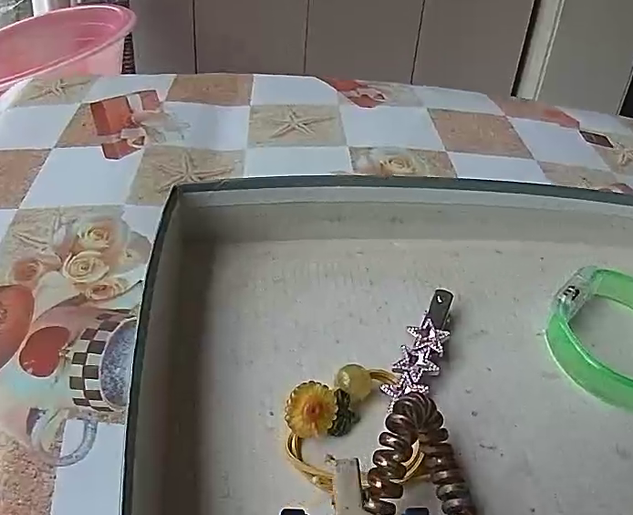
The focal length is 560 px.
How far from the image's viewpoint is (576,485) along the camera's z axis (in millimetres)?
175

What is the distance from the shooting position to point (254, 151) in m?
0.344

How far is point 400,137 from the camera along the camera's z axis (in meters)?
0.368

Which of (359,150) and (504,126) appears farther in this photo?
(504,126)

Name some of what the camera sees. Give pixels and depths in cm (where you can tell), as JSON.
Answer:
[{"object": "shallow white tray", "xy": [205, 233], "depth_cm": 26.2}, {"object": "star hair clip", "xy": [424, 342], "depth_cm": 21.1}, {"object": "pink basin", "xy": [36, 50], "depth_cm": 102.1}, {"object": "brown coil hair tie", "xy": [436, 468]}, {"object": "green bangle", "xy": [620, 342]}, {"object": "yellow flower tie", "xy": [315, 411]}]

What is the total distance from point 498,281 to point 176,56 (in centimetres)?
138.3

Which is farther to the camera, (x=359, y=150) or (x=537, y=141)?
(x=537, y=141)

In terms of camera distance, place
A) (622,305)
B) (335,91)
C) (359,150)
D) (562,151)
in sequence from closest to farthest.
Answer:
(622,305)
(359,150)
(562,151)
(335,91)

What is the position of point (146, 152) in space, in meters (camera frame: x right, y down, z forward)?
(-0.104, -0.068, 0.334)

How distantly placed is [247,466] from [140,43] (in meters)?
1.446

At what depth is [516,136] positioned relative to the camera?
0.387 meters

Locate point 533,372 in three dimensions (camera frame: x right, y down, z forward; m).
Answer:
(0.089, 0.045, 0.215)

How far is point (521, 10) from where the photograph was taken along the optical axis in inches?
52.77

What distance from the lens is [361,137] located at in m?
0.363

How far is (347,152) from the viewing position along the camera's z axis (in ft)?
1.138

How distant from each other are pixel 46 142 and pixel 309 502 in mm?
291

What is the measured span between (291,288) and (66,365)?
10.2 cm

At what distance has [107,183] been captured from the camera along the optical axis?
1.000ft
